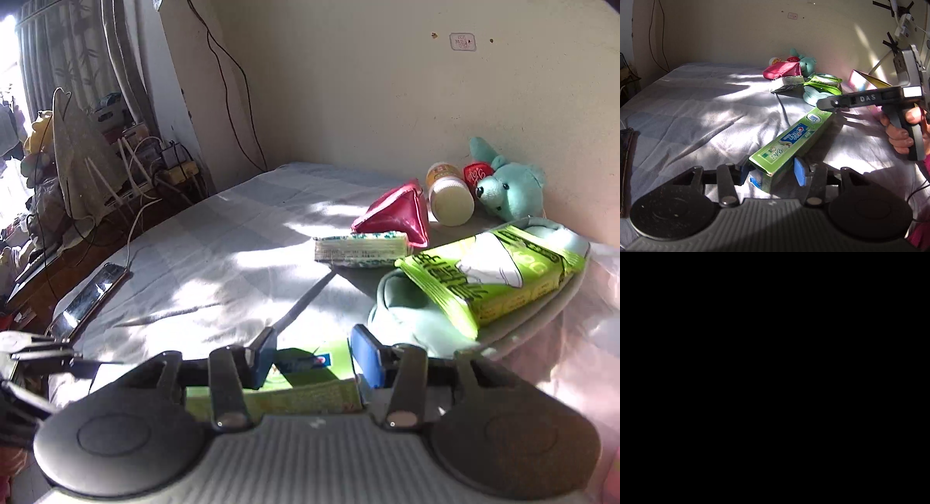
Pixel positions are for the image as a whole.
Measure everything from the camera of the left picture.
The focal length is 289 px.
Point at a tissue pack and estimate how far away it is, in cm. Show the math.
Position in the image: (360, 252)
Endpoints: (314, 253), (412, 247)
Span in pixels = √((412 - 314)² + (253 - 247)²) = 98 px
Physical span ≈ 8.0 cm
Depth = focal length × physical span / span in pixels = 289 × 8.0 / 98 = 23.6 cm
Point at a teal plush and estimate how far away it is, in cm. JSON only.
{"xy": [511, 190], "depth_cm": 25.3}
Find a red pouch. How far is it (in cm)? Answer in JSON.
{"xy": [399, 217], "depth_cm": 24.4}
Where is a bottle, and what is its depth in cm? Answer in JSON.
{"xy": [449, 194], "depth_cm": 28.3}
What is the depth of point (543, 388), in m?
0.131
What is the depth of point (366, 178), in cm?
46.1
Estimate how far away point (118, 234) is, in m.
0.572
